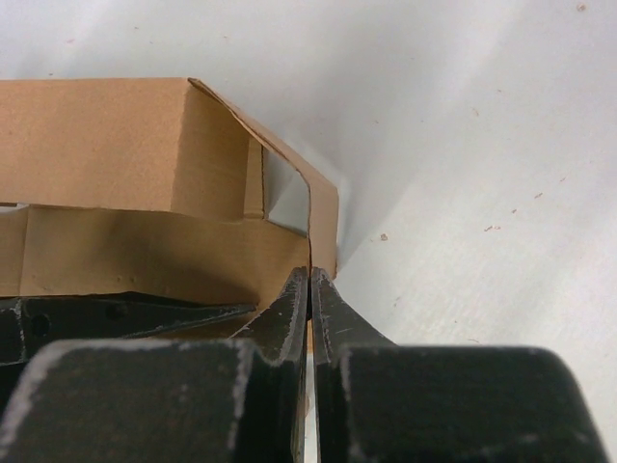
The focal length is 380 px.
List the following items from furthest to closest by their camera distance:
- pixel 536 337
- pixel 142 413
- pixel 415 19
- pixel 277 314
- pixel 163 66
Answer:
pixel 163 66, pixel 415 19, pixel 536 337, pixel 277 314, pixel 142 413

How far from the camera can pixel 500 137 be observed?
0.21 meters

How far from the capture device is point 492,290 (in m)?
0.21

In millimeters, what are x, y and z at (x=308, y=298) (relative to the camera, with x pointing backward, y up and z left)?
(-114, -22, 1)

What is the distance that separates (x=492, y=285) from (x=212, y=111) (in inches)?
6.78

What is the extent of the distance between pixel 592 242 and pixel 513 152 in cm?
6.4

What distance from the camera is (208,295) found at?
23.1 cm

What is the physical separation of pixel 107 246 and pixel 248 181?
0.10m

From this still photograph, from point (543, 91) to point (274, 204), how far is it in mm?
166

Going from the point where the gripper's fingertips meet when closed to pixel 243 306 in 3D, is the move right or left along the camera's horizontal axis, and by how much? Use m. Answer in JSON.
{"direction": "left", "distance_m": 0.037}

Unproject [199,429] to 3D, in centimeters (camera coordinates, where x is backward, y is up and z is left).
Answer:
(-3.0, -1.7, 0.9)

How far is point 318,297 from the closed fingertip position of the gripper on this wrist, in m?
0.04

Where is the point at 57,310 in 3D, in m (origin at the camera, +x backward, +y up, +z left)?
(-0.148, -0.034, 0.099)

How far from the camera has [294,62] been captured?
0.788 feet

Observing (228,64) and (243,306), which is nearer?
(243,306)

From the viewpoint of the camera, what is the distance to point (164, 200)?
0.15 metres

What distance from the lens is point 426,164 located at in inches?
8.71

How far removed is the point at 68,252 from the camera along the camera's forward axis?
24.5cm

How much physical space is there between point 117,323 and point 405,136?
17.9cm

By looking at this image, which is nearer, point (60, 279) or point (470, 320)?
point (470, 320)

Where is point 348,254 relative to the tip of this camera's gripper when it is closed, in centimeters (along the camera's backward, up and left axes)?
(-7.5, 0.0, -2.3)

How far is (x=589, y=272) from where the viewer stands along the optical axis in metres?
0.20

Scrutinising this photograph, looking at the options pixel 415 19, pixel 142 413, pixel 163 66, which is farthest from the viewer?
pixel 163 66

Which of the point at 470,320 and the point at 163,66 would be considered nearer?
the point at 470,320

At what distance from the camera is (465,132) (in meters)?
0.22

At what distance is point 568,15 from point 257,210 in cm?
20.6

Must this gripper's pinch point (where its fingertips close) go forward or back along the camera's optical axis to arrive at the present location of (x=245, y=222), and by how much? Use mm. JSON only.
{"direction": "forward", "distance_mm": 80}
